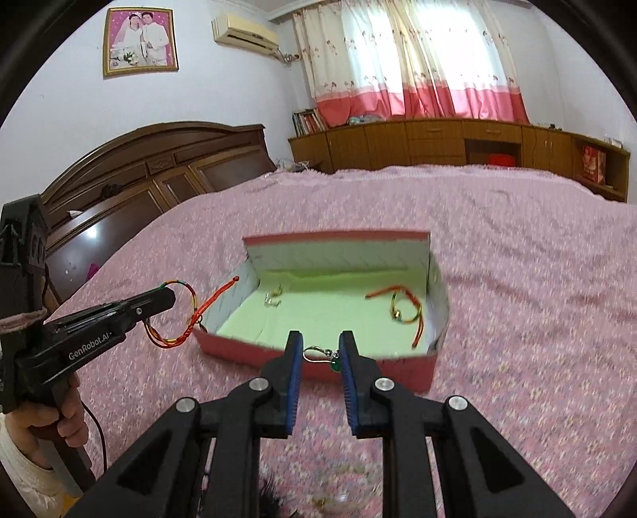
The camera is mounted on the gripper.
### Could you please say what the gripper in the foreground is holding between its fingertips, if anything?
A small metal loop with a green stone

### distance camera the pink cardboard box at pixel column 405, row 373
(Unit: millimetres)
179

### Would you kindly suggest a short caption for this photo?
Sorting small jewellery on a bed

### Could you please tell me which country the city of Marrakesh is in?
Morocco

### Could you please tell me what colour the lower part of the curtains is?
The lower part of the curtains is pink.

